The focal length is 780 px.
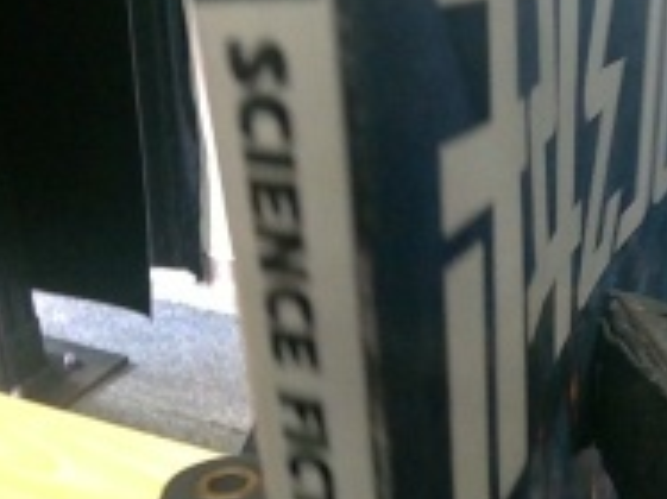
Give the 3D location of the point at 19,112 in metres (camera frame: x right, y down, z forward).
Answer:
(-0.527, -0.230, 1.417)

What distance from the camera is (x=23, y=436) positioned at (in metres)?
0.409

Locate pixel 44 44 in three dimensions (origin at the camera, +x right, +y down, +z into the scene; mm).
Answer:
(-464, -331, 1361)

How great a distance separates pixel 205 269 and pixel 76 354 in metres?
0.428

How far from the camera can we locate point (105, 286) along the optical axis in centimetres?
150.6

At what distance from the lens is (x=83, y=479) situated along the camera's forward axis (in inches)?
14.80

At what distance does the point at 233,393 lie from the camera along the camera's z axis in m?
1.546

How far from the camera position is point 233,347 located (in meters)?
1.717

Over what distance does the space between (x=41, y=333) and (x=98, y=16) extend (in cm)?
63.9

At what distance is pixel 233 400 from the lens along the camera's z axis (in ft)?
4.986

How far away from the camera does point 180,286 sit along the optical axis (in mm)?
1992

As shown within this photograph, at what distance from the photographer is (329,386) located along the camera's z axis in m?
0.046

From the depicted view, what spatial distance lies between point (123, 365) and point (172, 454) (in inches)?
51.04

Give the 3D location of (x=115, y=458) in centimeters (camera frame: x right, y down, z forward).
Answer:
(-10.6, 10.4, 39.0)

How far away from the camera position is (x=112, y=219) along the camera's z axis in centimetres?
145.1
